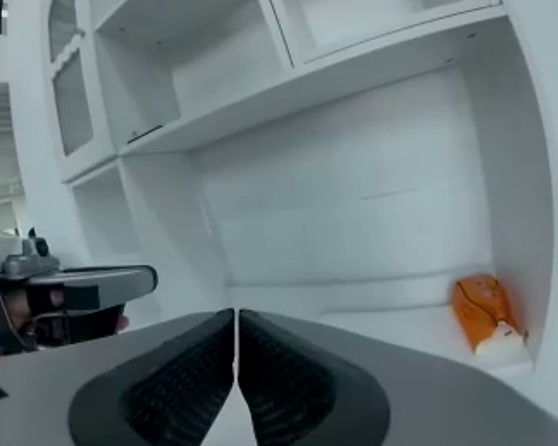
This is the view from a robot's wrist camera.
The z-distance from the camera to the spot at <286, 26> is 11.8 in.
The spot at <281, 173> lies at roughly 24.6 in from the camera.
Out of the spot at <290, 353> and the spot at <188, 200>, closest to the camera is the spot at <290, 353>.
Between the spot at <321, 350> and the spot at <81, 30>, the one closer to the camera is the spot at <321, 350>.
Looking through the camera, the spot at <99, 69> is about 16.8 in away.
